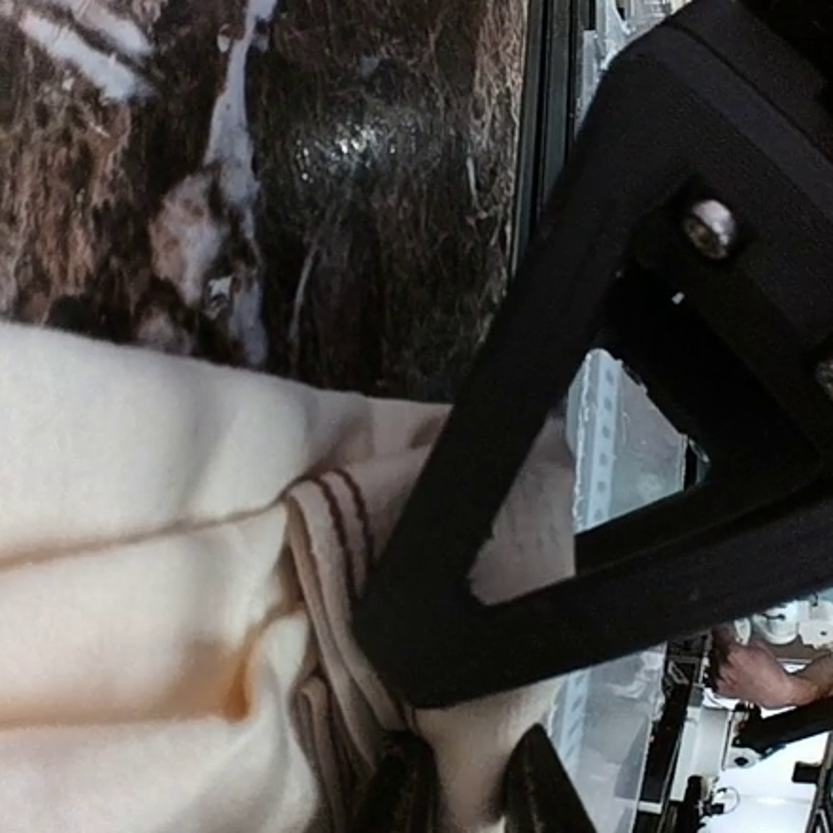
Please report the left/right offset of the cloth located at (106, 675) from the gripper. [millimeters]
32 mm to the left

